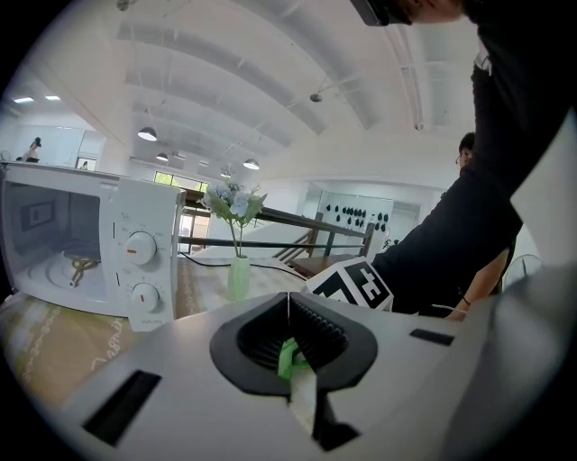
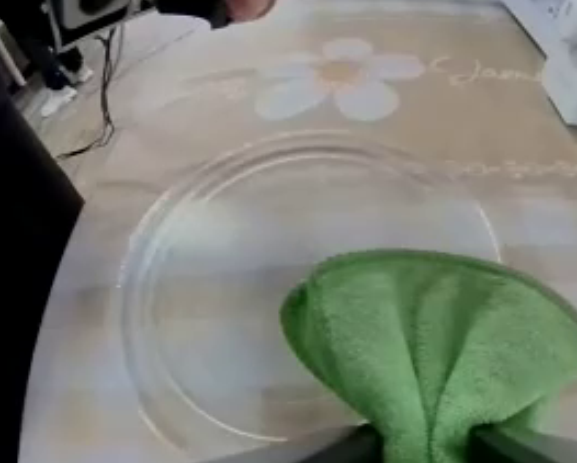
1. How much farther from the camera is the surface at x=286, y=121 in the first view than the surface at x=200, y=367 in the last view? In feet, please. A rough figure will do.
9 feet.
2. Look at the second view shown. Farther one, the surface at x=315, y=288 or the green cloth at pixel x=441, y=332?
The surface at x=315, y=288.
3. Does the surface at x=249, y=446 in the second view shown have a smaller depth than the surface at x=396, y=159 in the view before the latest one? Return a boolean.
True
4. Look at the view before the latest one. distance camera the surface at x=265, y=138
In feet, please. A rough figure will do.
Approximately 13 feet.
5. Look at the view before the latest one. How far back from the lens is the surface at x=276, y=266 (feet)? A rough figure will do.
Approximately 2 feet.
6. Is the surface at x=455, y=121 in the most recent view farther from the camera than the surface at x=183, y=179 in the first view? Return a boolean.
False
